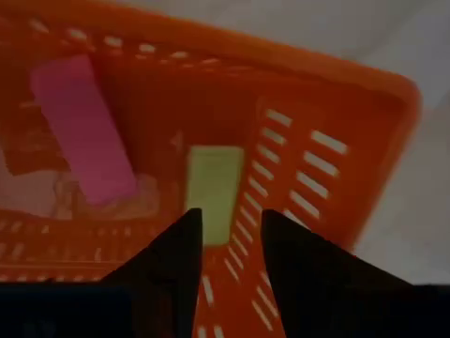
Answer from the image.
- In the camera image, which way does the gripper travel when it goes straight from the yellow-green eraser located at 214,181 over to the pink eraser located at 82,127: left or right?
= left
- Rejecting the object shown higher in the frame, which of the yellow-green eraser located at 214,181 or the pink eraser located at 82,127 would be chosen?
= the yellow-green eraser
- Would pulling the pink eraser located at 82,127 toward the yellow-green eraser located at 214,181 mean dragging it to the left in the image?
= no
